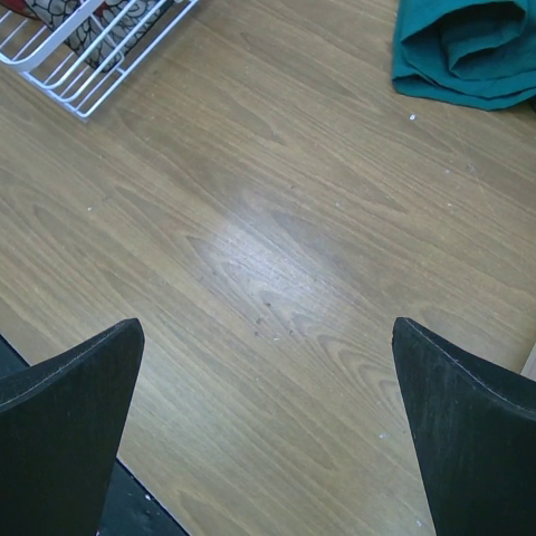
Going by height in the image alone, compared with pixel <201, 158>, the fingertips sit lower.
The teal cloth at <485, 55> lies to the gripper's right.
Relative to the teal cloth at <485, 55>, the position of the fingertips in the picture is lower.
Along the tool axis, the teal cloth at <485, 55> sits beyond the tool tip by 13 in.
